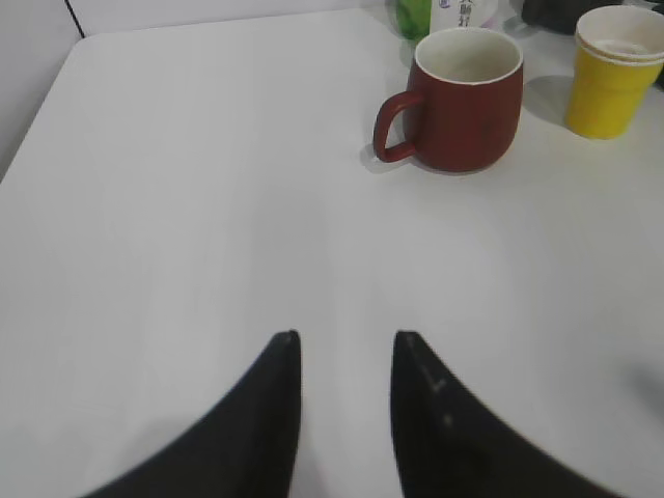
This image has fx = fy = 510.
Input: Using the camera on my hand, how far up or down is the handle at (399,103) from where I point?
Output: 3.1 centimeters up.
Input: Q: fingertip offset to the cup at (460,103) in gripper frame?
Output: 8.3 centimeters to the right / 3.2 centimeters up / 26.2 centimeters forward.
Input: Along the line the hand is pointing, how far ahead of the fingertips does the handle at (399,103) lie?
Output: 27.0 centimeters.
Input: Left of the end effector or right of it, where's the handle at (399,103)?
Output: Right.
